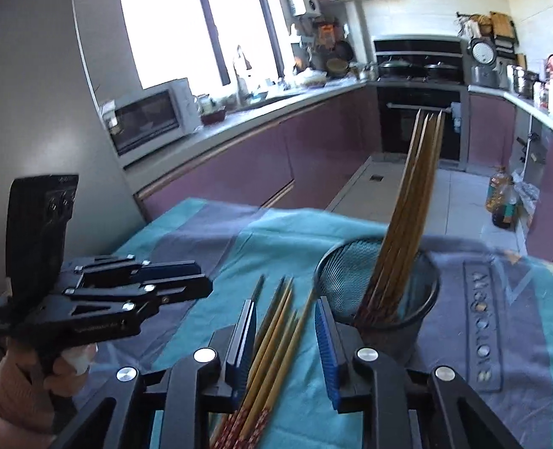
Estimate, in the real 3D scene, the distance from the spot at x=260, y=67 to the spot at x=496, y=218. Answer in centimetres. 212.9
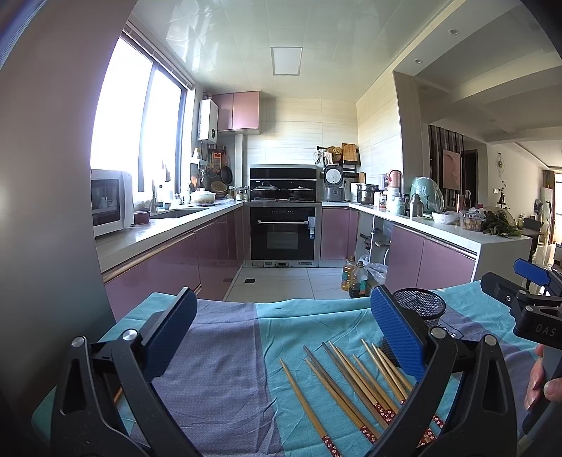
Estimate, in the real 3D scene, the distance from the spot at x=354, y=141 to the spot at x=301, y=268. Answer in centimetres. 189.9
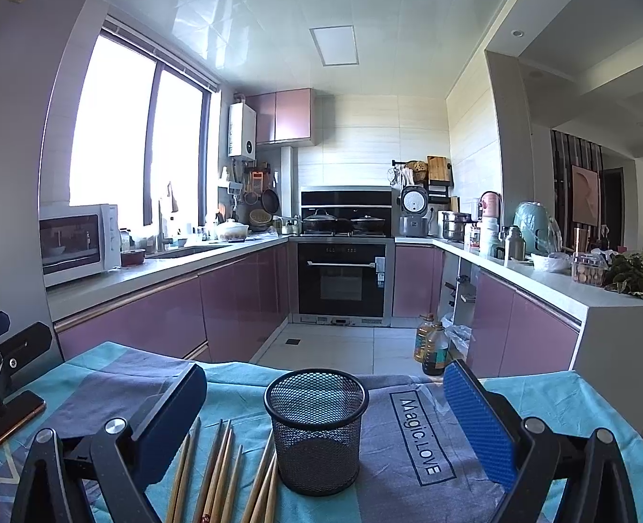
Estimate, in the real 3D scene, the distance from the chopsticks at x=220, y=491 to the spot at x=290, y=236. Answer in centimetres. 238.7
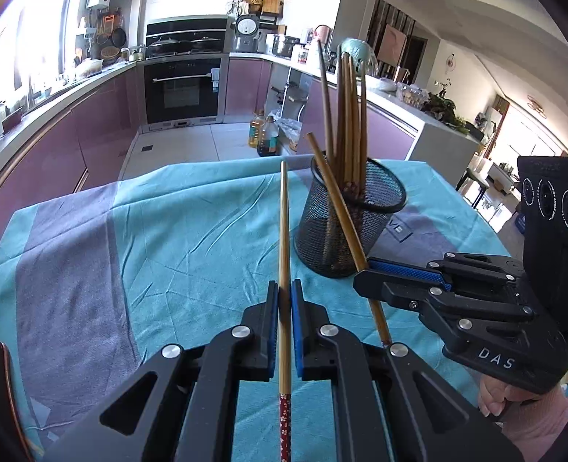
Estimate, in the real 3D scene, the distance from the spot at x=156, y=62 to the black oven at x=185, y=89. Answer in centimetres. 43.5
